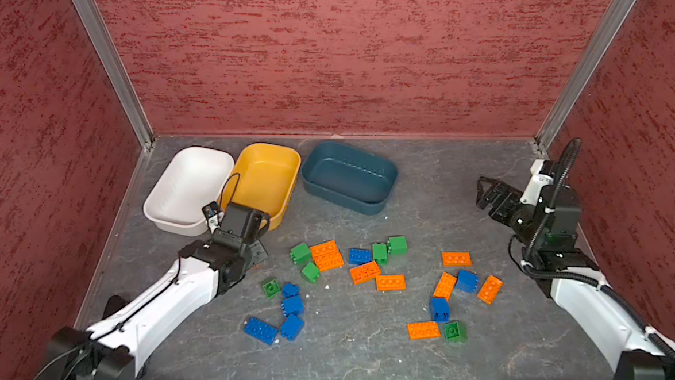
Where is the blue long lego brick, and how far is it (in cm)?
(257, 329), 86.6 cm
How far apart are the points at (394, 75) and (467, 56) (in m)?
0.186
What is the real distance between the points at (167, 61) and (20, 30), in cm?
34.3
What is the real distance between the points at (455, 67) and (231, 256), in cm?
76.3
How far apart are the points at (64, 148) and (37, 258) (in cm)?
23.4
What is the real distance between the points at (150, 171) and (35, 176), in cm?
36.7
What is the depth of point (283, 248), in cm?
98.9
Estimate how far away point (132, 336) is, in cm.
45.8
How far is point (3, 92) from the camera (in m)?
0.723
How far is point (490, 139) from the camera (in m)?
1.252
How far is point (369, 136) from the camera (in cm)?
126.5
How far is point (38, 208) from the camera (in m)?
0.816
